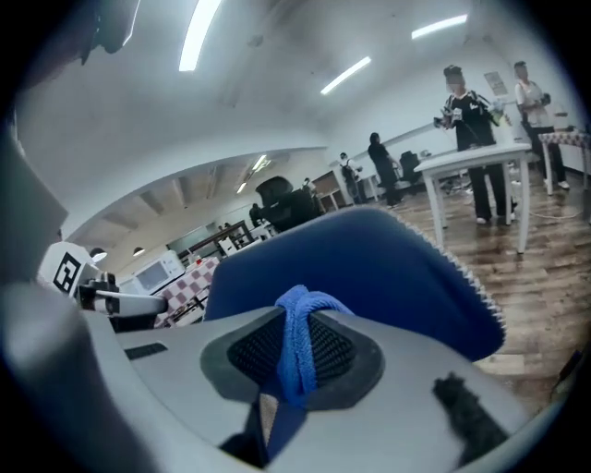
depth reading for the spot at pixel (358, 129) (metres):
3.13
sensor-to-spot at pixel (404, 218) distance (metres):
1.85
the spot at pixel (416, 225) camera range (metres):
1.51
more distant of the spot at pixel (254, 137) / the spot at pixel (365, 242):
spot at pixel (254, 137)
